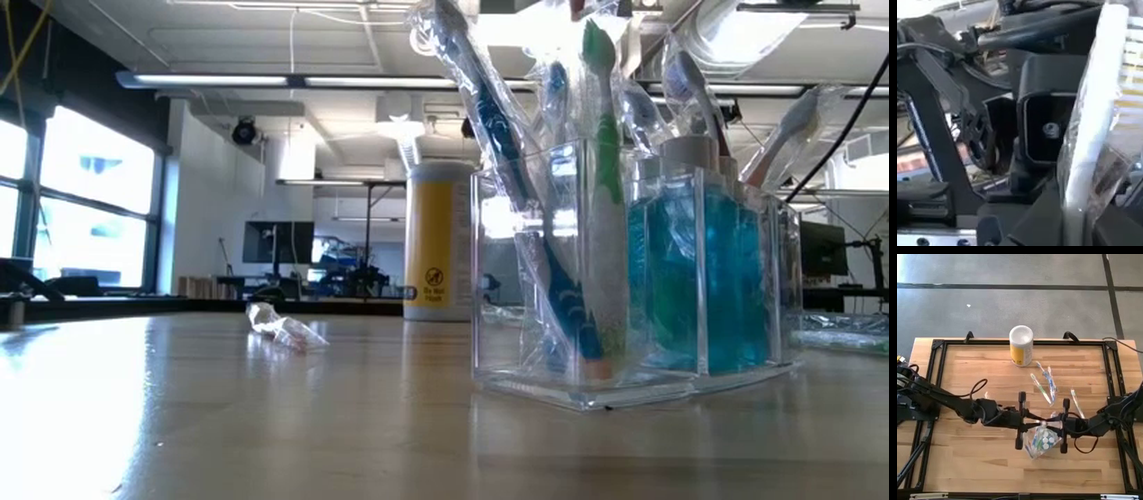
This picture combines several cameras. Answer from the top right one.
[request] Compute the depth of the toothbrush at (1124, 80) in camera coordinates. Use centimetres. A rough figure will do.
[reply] Roughly 9 centimetres from the viewpoint.
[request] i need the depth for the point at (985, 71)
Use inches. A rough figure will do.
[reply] Approximately 14 inches.
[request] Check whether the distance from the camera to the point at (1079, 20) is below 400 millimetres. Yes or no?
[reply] yes
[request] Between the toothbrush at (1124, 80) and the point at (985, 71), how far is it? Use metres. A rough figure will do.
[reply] About 0.28 metres apart.
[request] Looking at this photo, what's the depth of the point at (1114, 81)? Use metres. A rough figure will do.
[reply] The depth is 0.09 metres.
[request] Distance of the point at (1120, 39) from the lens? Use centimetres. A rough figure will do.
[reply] Around 9 centimetres.
